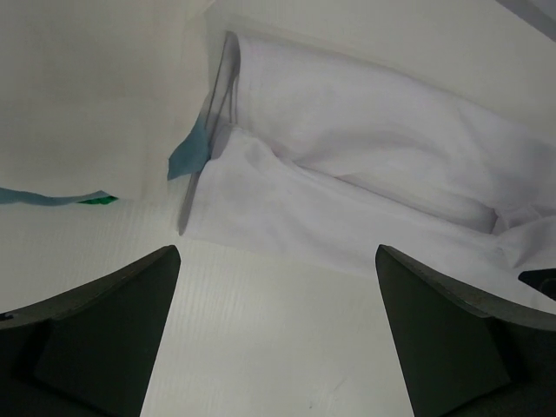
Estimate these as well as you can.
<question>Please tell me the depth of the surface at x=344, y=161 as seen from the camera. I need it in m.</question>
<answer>about 0.340m</answer>
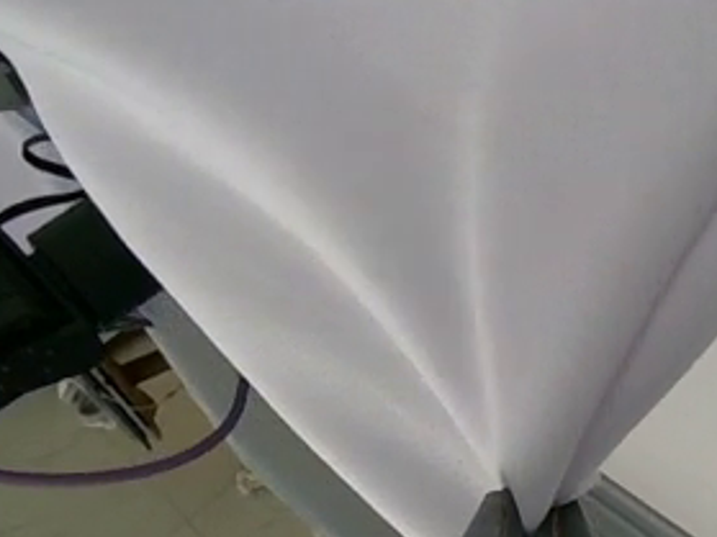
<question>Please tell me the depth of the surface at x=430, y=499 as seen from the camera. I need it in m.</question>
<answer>about 0.156m</answer>
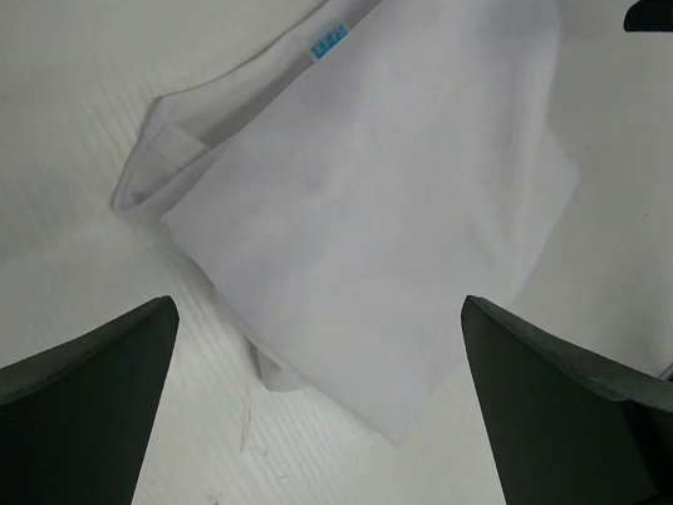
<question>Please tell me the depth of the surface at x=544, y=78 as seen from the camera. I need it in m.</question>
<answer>about 0.272m</answer>
